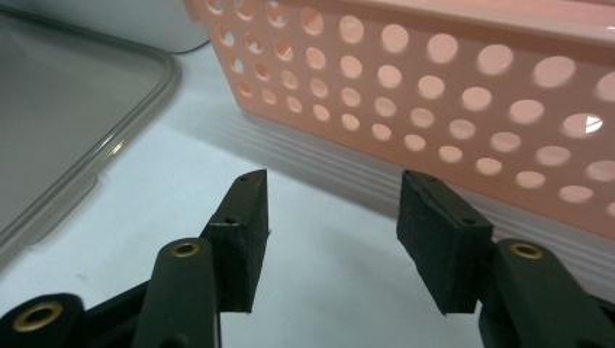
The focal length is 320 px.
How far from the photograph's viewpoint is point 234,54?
146 mm

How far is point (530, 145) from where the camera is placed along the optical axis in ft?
0.35

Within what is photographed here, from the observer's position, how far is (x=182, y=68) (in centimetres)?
21.6

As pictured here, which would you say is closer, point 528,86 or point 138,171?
point 528,86

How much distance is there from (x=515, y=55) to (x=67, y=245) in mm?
192

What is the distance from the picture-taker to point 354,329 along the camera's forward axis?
11.6 centimetres

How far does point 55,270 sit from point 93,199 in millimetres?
37

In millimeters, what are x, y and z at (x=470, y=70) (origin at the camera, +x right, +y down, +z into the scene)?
(50, -32, 96)

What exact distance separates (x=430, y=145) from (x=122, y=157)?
160 mm

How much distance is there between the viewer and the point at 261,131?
177 millimetres

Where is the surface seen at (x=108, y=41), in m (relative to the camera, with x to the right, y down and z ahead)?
(-0.151, -0.101, 0.237)

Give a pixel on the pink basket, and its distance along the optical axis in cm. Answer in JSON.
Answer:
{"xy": [448, 87], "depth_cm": 10.5}

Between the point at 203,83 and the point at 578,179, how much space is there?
19.8cm

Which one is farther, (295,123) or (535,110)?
(295,123)

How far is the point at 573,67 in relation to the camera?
0.08 m

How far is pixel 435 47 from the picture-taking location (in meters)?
0.10

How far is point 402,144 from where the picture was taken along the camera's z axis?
13.9cm

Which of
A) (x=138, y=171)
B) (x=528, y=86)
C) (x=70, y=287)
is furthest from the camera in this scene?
(x=138, y=171)
